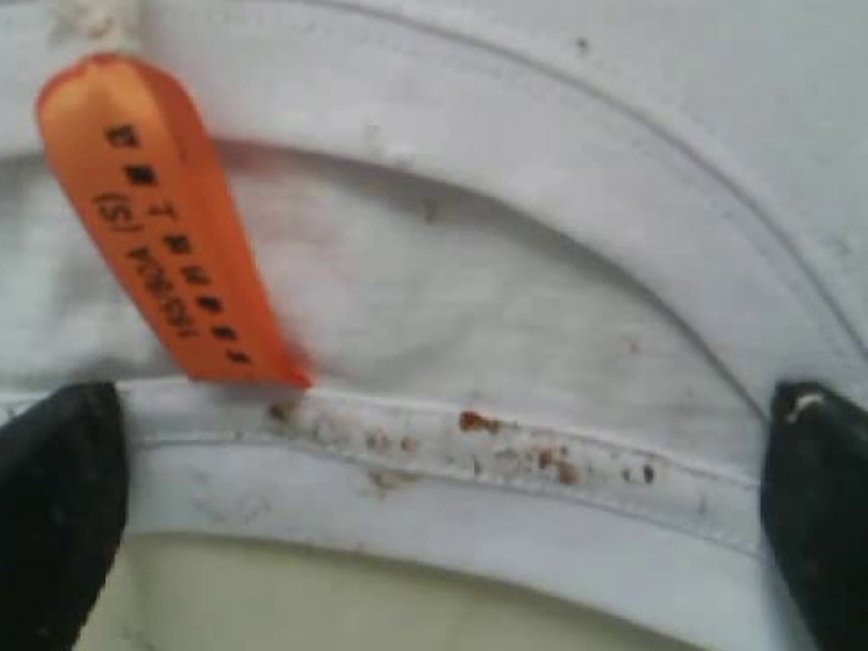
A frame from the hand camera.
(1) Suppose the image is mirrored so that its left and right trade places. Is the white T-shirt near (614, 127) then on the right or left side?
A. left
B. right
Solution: A. left
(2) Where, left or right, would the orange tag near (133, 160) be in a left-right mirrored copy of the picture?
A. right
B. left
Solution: A. right
